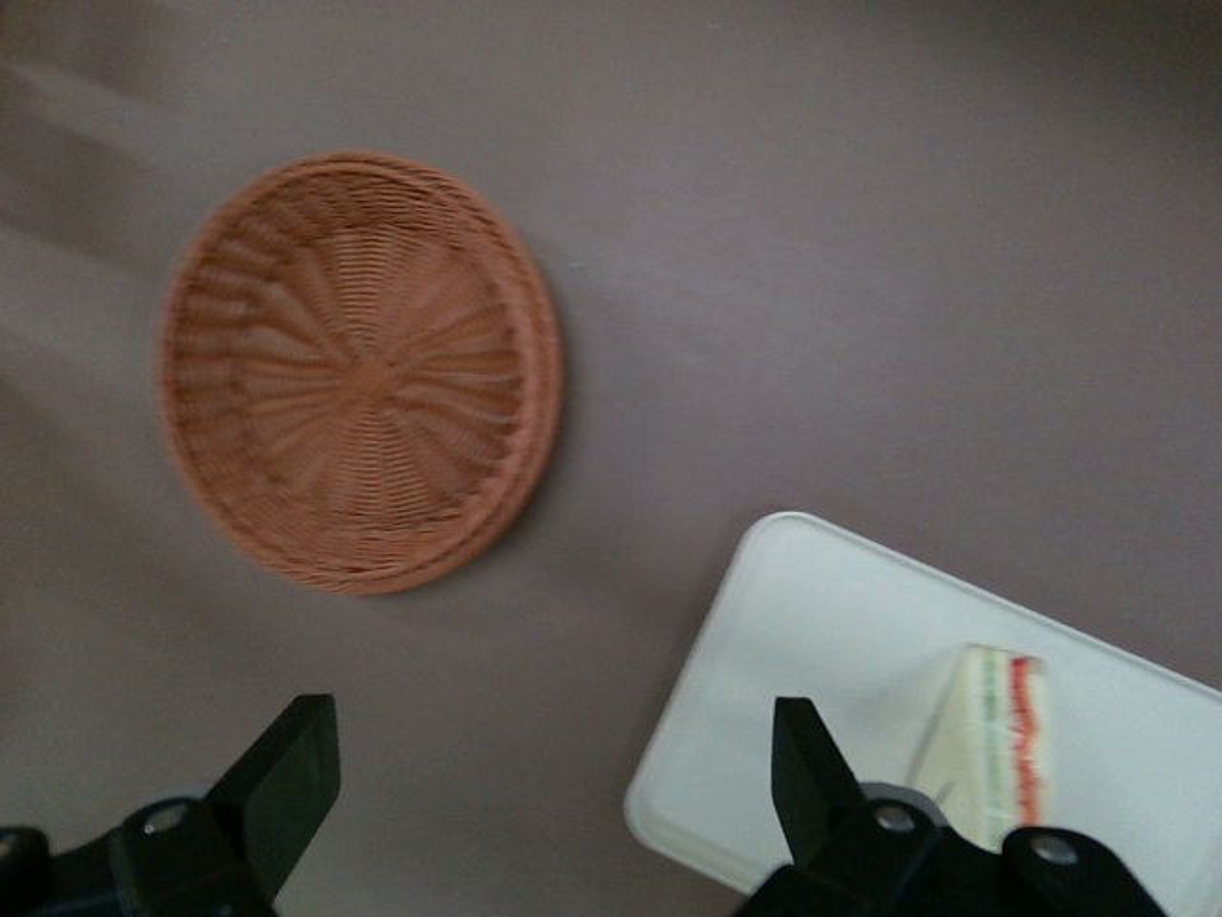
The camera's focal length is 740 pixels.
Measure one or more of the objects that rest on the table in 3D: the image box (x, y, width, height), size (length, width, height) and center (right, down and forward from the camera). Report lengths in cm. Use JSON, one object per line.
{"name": "brown wicker basket", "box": [160, 153, 401, 441], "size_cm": [28.0, 28.0, 5.9], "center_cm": [-17.1, -5.5, 51.9]}

